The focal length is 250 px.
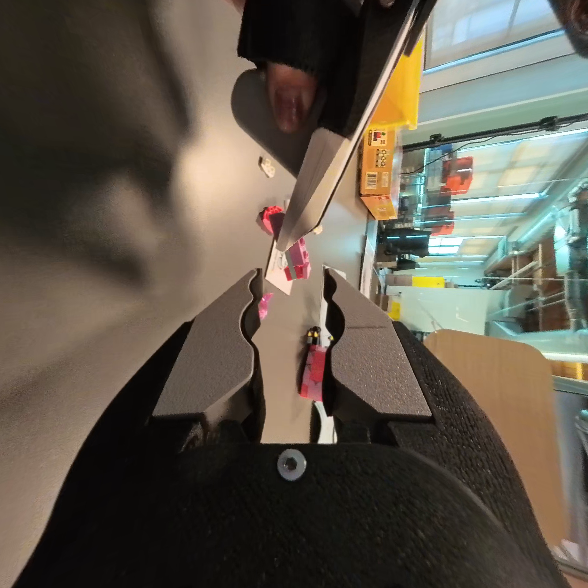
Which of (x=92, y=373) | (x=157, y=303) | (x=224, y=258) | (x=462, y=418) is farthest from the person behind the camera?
(x=224, y=258)

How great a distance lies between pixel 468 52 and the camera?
255.4 cm

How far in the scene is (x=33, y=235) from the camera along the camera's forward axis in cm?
8.6

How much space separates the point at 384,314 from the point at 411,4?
95 millimetres

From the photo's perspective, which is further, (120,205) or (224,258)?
(224,258)

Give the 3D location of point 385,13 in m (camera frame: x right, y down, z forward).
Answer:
(0.027, -0.083, 0.073)

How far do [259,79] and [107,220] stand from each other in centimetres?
8.8

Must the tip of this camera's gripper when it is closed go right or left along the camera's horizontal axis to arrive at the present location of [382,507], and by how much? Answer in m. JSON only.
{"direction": "right", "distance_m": 0.016}

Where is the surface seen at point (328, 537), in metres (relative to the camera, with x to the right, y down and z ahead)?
(0.006, 0.041, 0.041)

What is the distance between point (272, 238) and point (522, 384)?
581 mm

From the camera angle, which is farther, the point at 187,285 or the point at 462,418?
the point at 187,285

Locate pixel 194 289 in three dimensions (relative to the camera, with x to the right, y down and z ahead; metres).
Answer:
(-0.061, -0.003, 0.150)

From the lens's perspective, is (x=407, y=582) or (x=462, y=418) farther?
(x=462, y=418)

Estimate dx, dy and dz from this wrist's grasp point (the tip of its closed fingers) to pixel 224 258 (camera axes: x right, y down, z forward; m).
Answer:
(-0.048, -0.011, 0.018)

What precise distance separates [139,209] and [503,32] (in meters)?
3.930

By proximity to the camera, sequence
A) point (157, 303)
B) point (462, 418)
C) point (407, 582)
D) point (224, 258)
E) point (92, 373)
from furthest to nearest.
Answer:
1. point (224, 258)
2. point (157, 303)
3. point (92, 373)
4. point (462, 418)
5. point (407, 582)

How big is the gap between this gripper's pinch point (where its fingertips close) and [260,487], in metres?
0.118

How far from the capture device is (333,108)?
92mm

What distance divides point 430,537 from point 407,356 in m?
0.046

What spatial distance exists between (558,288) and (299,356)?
19.007 ft

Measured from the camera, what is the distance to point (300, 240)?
14.4cm

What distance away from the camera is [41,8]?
0.084m

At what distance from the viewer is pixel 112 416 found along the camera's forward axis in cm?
6.3

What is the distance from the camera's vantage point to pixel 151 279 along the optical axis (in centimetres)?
12.5

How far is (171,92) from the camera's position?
12.8 cm

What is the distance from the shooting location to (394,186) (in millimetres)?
576

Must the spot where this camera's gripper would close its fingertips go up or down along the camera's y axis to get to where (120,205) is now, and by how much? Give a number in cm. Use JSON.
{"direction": "up", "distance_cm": 2.6}
